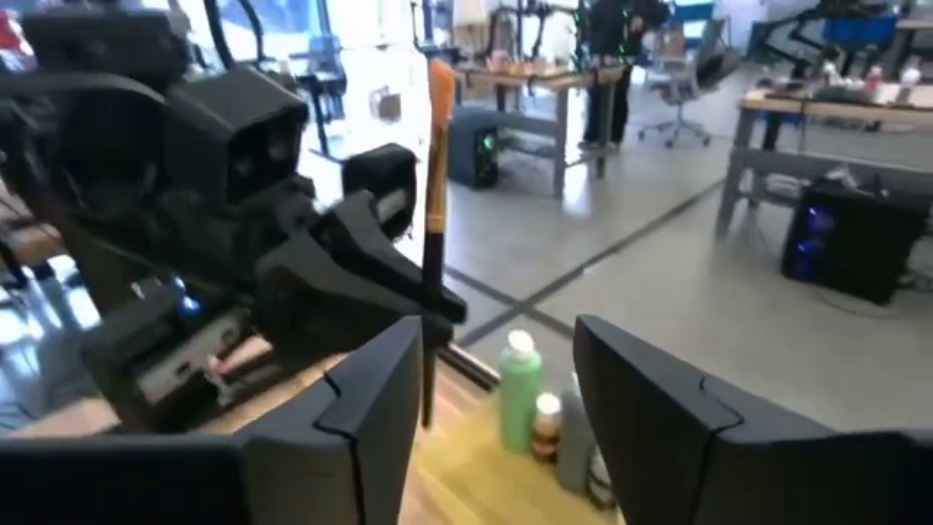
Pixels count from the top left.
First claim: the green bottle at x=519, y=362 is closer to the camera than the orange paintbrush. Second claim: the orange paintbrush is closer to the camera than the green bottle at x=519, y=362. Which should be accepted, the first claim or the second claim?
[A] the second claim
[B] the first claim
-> [A] the second claim
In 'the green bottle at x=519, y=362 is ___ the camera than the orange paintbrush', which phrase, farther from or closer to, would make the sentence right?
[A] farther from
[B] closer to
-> [A] farther from
